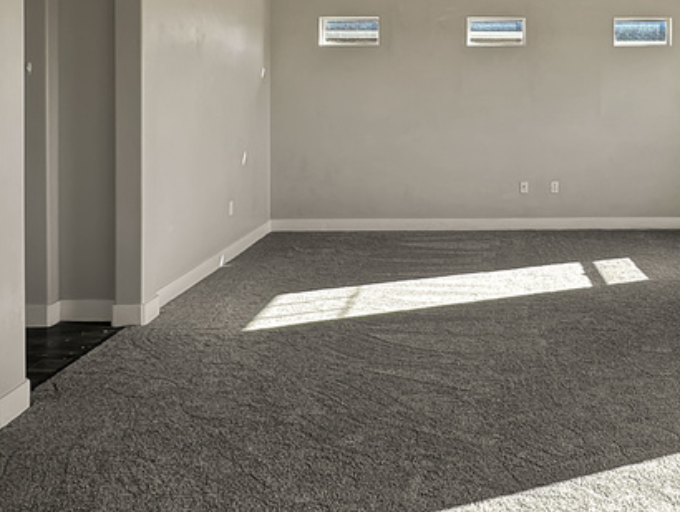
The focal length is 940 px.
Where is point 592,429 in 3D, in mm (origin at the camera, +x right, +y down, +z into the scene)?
(1010, 687, 3741)

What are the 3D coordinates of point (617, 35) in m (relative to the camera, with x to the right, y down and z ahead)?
(2.68, -2.12, 8.64)

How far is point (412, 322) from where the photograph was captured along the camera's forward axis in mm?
5590

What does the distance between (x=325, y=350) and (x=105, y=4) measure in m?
2.38

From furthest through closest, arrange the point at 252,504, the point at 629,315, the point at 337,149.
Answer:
the point at 337,149
the point at 629,315
the point at 252,504

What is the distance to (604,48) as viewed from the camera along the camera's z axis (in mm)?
8675

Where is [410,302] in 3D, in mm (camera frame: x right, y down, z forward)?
(468, 285, 6112)

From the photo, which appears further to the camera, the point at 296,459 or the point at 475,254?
the point at 475,254

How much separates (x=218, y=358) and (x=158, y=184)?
1.41 m

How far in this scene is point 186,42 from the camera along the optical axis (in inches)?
251

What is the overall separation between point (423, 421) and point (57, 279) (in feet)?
9.36

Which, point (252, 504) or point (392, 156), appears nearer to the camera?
point (252, 504)

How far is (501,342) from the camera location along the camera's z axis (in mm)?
5084

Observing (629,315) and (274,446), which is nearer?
(274,446)

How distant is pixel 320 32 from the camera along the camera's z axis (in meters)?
9.00

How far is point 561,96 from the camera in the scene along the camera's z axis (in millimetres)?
8829

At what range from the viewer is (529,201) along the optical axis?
9063mm

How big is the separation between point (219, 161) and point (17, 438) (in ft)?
12.0

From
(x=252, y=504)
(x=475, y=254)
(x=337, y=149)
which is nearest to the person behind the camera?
(x=252, y=504)

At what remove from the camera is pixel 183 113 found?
6.36 m

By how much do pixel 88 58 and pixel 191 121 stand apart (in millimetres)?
1020

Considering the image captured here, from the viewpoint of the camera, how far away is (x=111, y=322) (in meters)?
5.84

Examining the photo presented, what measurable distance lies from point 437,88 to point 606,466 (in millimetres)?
6081
